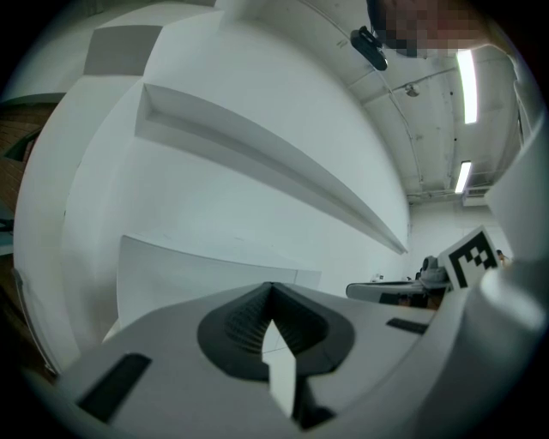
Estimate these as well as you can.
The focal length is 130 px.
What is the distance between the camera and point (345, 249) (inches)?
38.6
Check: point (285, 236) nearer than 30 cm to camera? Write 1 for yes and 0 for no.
0
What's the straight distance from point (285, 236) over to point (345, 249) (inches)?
25.0
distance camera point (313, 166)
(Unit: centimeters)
63.4
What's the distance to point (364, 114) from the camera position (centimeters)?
118.9
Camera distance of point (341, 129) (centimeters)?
75.6
